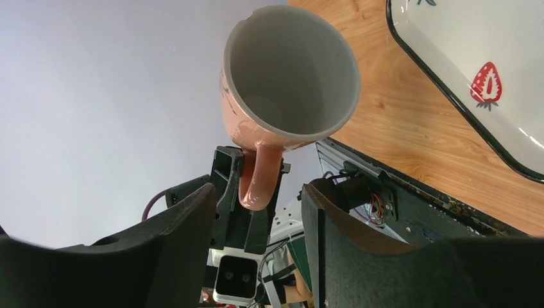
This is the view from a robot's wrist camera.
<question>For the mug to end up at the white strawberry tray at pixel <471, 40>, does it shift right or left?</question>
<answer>Right.</answer>
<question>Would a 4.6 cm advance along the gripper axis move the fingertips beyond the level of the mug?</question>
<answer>Nope.</answer>
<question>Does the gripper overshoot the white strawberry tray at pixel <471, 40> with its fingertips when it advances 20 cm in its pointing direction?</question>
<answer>Yep.</answer>
